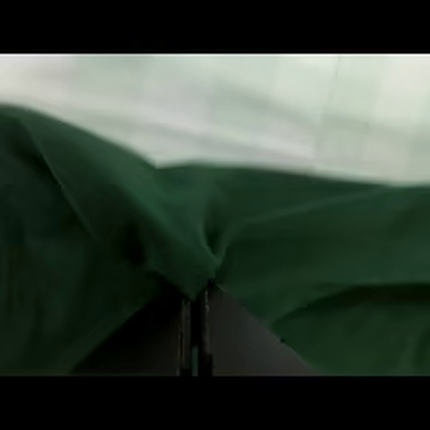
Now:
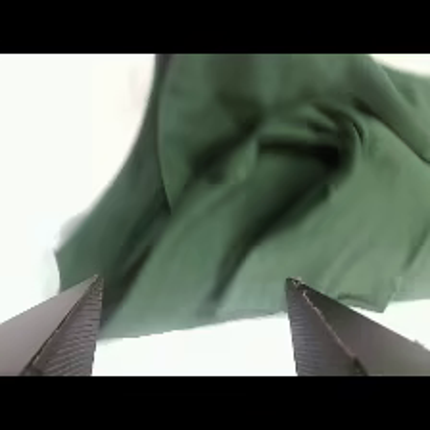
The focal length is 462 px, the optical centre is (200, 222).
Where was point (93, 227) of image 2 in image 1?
out of view
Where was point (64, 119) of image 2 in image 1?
out of view
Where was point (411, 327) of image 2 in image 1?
out of view
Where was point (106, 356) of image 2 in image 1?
out of view
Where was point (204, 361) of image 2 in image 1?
out of view
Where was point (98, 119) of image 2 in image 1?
out of view
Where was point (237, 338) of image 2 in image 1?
out of view
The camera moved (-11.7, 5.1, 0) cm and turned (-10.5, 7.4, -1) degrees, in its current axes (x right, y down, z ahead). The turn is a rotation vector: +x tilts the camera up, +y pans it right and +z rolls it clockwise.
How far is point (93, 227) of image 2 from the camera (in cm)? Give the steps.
Match in image 1: out of view, so can't triangulate
Estimated depth ~ 24.1 cm
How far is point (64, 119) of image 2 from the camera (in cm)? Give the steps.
Match in image 1: out of view, so can't triangulate
Estimated depth ~ 21.2 cm
